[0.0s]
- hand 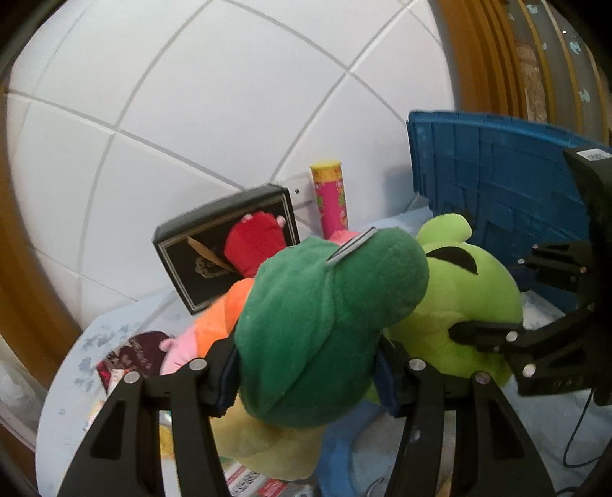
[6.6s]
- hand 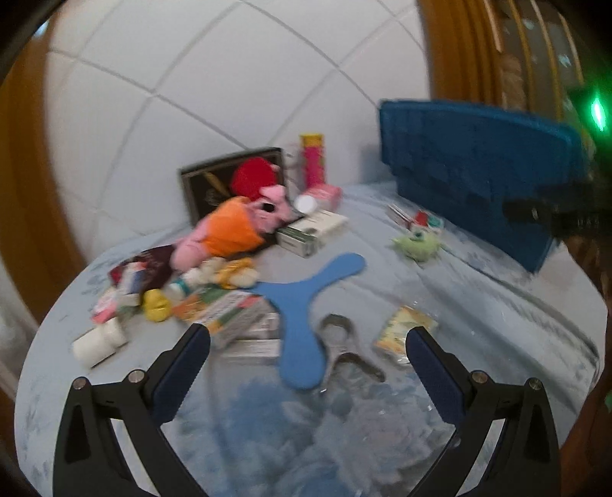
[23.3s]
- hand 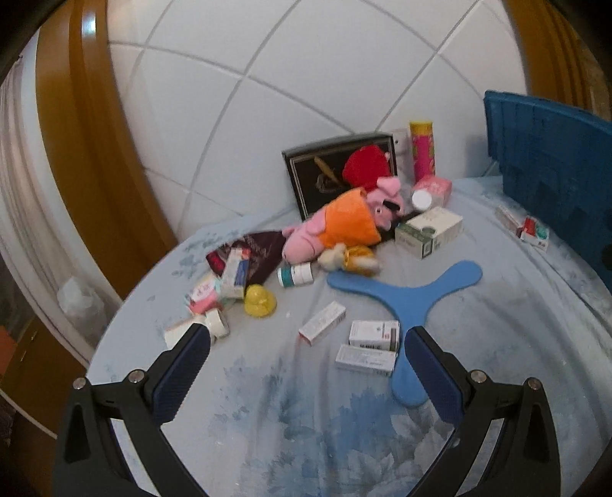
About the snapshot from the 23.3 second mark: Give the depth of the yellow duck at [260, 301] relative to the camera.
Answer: 13.9 in.
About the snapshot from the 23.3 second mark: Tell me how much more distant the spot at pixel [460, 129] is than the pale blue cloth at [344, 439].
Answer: 14.5 in.
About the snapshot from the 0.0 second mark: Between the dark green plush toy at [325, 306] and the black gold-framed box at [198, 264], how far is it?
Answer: 15.2 in.
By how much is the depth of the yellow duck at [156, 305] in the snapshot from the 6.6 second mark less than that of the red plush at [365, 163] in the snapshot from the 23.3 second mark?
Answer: 6.2 in.
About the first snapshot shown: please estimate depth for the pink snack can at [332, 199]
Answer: 19.4 in.
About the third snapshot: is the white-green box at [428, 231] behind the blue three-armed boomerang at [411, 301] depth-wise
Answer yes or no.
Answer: Yes.
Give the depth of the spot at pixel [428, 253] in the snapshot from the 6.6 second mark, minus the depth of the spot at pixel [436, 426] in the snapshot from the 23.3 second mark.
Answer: 8.2 in.
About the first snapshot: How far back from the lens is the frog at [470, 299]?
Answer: 4.4 in.
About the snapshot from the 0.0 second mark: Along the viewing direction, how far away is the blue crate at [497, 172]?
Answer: 10.6 in.
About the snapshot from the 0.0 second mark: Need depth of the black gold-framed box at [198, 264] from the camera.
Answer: 16.1 in.
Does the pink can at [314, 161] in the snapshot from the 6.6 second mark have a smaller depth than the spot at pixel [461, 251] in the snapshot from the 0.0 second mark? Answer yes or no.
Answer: No.
